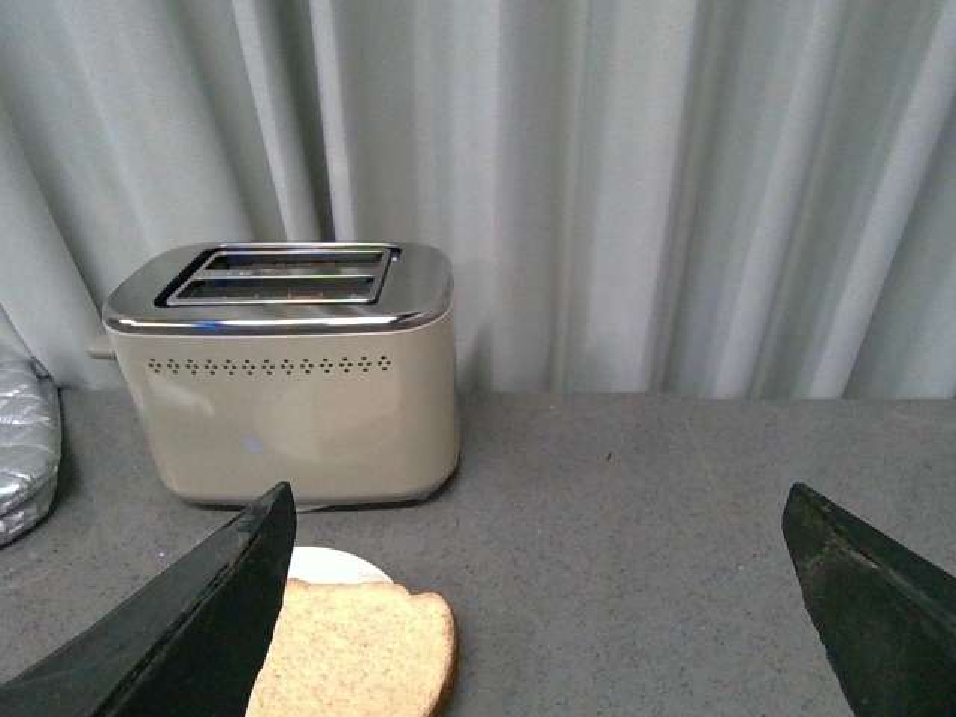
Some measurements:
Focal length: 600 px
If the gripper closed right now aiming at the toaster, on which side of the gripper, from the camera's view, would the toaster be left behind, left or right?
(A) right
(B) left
(B) left
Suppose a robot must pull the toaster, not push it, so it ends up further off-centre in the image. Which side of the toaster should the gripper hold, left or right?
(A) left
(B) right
(A) left
